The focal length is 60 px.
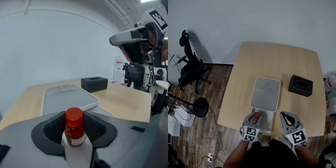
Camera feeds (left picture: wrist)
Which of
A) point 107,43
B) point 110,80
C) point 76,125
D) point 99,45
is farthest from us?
point 110,80

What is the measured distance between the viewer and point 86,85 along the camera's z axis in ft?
1.43

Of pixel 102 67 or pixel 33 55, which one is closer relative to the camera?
pixel 33 55

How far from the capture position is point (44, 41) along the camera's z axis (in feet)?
2.06

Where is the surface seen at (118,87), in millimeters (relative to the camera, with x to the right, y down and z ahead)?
(340, 33, 554)

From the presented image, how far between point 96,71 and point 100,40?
0.80 metres

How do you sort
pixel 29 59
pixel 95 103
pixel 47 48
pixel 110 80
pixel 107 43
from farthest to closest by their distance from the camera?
pixel 110 80
pixel 107 43
pixel 47 48
pixel 29 59
pixel 95 103

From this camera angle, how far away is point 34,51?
1.913 feet

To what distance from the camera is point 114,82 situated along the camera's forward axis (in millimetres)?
1790

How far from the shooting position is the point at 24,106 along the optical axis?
9.04 inches

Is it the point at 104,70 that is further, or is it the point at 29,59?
the point at 104,70

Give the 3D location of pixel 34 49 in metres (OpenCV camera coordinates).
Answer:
(-0.701, -0.516, 0.570)

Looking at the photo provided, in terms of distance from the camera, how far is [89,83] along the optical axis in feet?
1.37

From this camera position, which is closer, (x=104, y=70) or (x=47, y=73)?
(x=47, y=73)

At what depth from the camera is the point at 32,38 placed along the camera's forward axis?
50.8cm

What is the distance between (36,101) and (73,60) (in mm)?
877

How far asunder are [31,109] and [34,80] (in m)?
0.68

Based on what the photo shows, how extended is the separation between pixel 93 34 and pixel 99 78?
123.7 cm

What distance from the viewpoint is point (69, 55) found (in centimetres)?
91.6

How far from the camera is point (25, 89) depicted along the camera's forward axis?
2.011 feet

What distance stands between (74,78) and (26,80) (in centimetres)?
81.5

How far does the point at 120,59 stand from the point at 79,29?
5.023 feet

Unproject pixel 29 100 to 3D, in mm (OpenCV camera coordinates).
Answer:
(-383, 125, 297)
